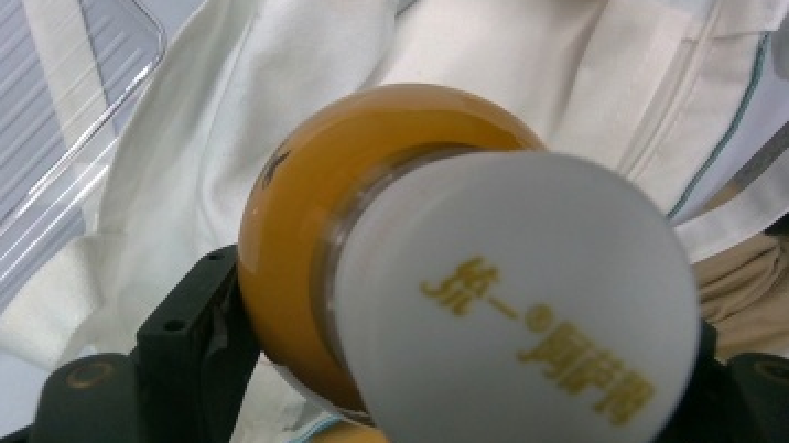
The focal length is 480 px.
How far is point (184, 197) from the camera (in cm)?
22.5
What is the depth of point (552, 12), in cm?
25.7
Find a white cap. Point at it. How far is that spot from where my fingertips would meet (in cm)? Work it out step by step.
Where the fingertips would meet: pixel (400, 272), depth ≈ 11.2 cm
White cap: pixel (514, 294), depth ≈ 4.9 cm
Ahead = object depth − fingertip depth = 4.9 − 11.2 = -6.3 cm
Right of the fingertips ≈ 0.6 cm
Down from the fingertips ≈ -0.2 cm
Distance = √(ahead² + right² + down²) = √((-6.3)² + 0.6² + (-0.2)²) = 6.3 cm
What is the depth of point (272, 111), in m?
0.191
